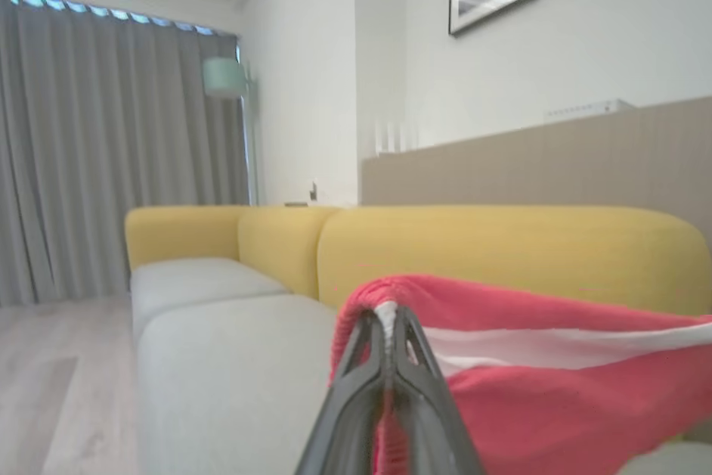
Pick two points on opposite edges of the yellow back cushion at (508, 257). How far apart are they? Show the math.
True size ≈ 109.2 cm
Edge pixels: (318, 254), (710, 262)
Apparent size = sqrt((710 - 318)^2 + (262 - 254)^2) = 392 px
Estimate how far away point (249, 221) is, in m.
2.101
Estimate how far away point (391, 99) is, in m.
1.692
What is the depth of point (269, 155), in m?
2.630
